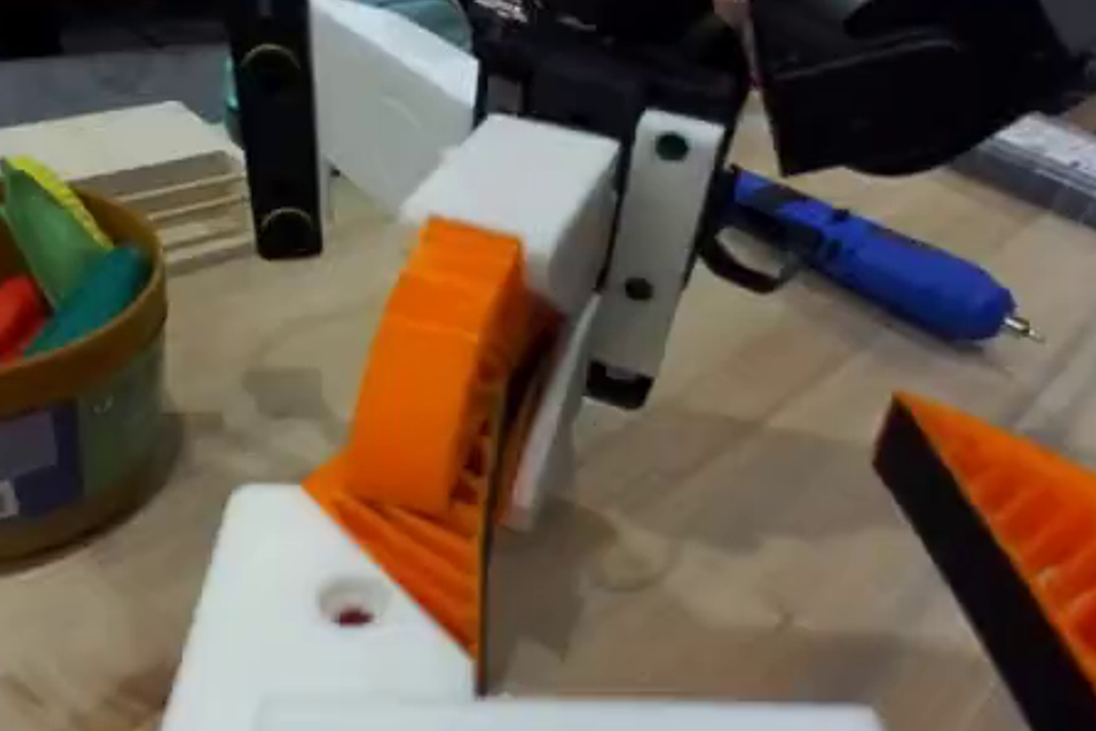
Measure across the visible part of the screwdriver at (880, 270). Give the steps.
True size ≈ 4.3 cm
Edges: (867, 298), (899, 234)
Apparent size = √((899 − 867)² + (298 − 234)²) = 72 px
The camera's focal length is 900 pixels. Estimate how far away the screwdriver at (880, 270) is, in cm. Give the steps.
Depth = focal length × true size / apparent size = 900 × 4.3 / 72 = 53.8 cm
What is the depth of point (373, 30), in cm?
27.6
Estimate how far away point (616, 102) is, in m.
0.205
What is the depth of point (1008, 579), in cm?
12.7
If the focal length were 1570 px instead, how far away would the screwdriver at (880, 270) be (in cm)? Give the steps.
Depth = focal length × true size / apparent size = 1570 × 4.3 / 72 = 93.8 cm
